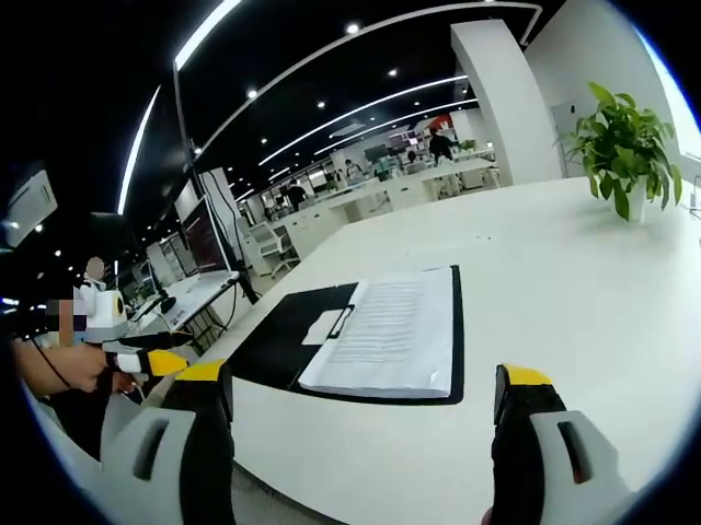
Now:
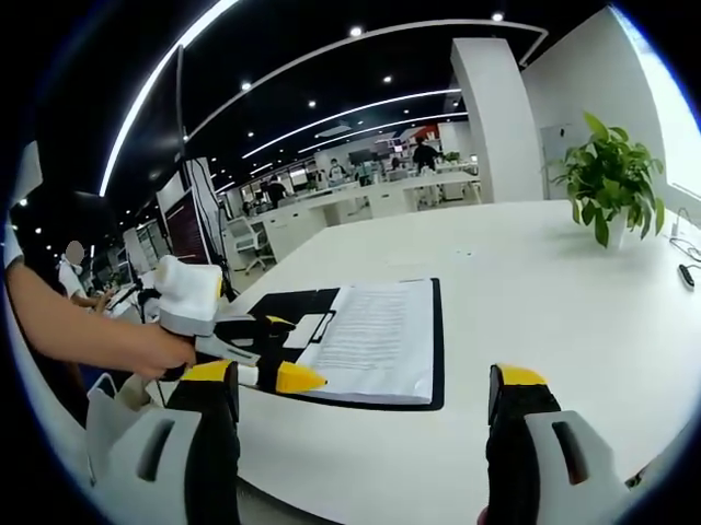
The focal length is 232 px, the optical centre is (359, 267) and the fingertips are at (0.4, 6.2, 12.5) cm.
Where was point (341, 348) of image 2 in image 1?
[357, 342]
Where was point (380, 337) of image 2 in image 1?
[397, 329]
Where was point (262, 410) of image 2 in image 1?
[278, 408]
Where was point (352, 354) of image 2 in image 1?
[368, 348]
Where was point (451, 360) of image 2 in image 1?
[470, 350]
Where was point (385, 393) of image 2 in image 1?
[400, 386]
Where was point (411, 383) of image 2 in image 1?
[427, 376]
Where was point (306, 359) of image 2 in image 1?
[322, 355]
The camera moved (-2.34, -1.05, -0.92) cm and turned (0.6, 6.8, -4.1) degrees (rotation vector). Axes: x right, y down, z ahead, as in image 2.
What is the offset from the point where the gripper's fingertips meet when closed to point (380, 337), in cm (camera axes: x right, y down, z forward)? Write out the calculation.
Same point in image 1: (397, 329)
Lens distortion: small
With the camera's turn undone = (397, 329) rotated by (-0.6, -6.8, 4.1) degrees = (365, 332)
Parallax in x = 365 - 380 = -15 px
Pixels from centre = 365 - 359 = 6 px
Depth = (focal length * move right - pixels from centre * move ahead) / parallax = (232 * (-2.34) - 6 * (-0.92)) / (-15) = (-542.88 - (-5.52)) / (-15) = -537.36 / (-15) = 35.8 cm
Right of the camera ~ 3.3 cm
Down from the camera ~ 11.2 cm
From the fingertips = (right, down, depth) - fingertips = (3.3, 11.2, 35.8) - (0.4, 6.2, 12.5) = (2.9, 5.0, 23.3) cm
Between the fingers? no
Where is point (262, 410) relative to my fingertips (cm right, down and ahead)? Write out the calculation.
Same point in image 1: (278, 408)
Lens distortion: too large to triangulate
Depth ~ 27.5 cm
Right of the camera ~ -14.5 cm
Down from the camera ~ 21.4 cm
From the fingertips = (right, down, depth) - fingertips = (-14.5, 21.4, 27.5) - (0.4, 6.2, 12.5) = (-14.9, 15.2, 15.0) cm
Between the fingers? no
